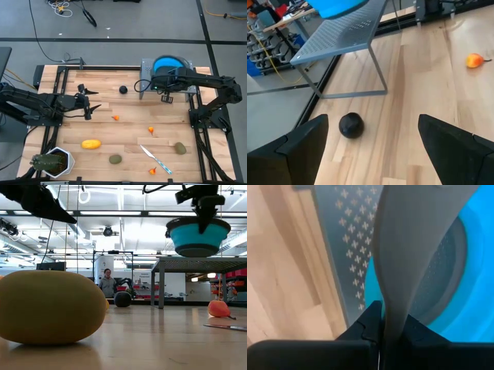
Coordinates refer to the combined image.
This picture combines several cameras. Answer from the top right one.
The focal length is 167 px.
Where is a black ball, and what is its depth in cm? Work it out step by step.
Position in the image: (350, 124)
Opposite edges: (338, 125), (364, 125)
Apparent size = 364 − 338 = 26 px
True size ≈ 5.5 cm
Distance from the camera = focal length × true size ÷ apparent size = 167 × 5.5 ÷ 26 = 35.3 cm
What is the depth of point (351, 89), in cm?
51.0
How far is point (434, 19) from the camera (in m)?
0.572
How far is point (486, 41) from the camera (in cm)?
41.8
